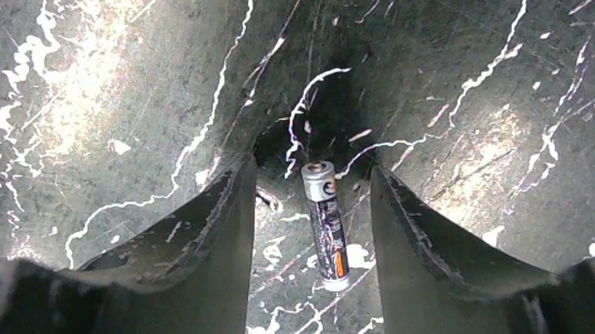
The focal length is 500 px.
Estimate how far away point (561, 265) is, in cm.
16.6
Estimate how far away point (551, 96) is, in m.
0.147
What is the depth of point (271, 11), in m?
0.140
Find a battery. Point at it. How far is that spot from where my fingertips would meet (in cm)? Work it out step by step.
Where the fingertips would meet: pixel (319, 180), depth ≈ 14.9 cm
Battery: pixel (318, 173), depth ≈ 14.6 cm
Forward = object depth − fingertip depth = 14.6 − 14.9 = -0.3 cm
Right of the fingertips ≈ 0.0 cm
Down from the fingertips ≈ -0.2 cm
Total distance = √(forward² + right² + down²) = √((-0.3)² + 0.0² + (-0.2)²) = 0.4 cm
